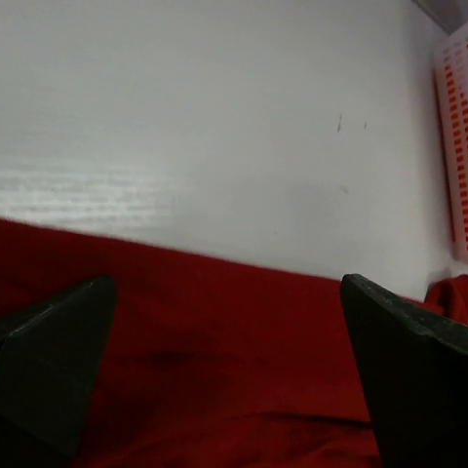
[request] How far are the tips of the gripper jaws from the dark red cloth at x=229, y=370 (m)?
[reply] 0.06 meters.
